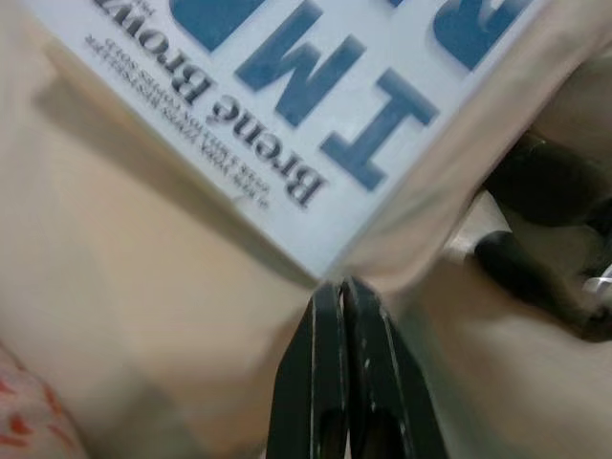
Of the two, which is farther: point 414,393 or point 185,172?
point 185,172

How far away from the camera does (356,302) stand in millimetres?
89

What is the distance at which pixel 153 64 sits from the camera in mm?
118

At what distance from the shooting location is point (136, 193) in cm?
13.1

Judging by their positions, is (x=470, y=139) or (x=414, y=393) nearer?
(x=414, y=393)

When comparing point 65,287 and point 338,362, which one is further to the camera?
point 65,287

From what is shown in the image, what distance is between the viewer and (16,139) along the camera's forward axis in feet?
0.462

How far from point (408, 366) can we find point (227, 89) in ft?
0.313

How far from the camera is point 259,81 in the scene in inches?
4.84

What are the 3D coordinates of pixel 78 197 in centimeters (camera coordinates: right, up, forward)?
(-8.0, 1.0, 13.2)

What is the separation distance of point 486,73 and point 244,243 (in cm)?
10.6

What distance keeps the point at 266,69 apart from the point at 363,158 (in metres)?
0.042

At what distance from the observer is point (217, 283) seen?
4.82 inches

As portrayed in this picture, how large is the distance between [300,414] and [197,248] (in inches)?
2.86

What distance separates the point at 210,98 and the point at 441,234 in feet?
0.320

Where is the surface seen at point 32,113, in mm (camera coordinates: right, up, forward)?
(-104, 43, 143)

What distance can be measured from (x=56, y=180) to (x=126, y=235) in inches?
1.40

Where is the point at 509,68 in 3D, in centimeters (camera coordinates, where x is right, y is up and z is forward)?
(7.3, 5.9, 14.4)

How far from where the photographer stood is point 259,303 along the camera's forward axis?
123 millimetres

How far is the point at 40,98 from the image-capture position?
5.66 inches

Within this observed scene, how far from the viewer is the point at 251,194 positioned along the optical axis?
116 millimetres
